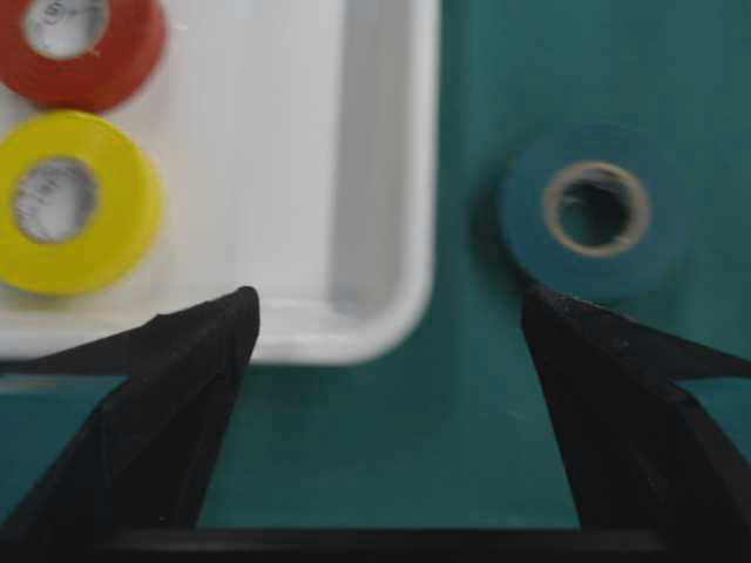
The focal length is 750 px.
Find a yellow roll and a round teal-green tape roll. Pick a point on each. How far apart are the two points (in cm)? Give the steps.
Yellow roll: at (61, 153), depth ~ 29.8 cm
Round teal-green tape roll: at (614, 164), depth ~ 28.3 cm
Difference across the image ~ 21.6 cm
Depth difference = 29.8 - 28.3 = 1.5 cm
Straight-line distance = sqrt(difference across the image**2 + depth difference**2) = sqrt(21.6**2 + 1.5**2) = 21.7 cm
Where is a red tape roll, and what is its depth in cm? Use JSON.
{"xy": [92, 81], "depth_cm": 30.2}
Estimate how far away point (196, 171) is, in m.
0.313
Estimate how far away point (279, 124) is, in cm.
31.4
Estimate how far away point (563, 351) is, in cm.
13.7
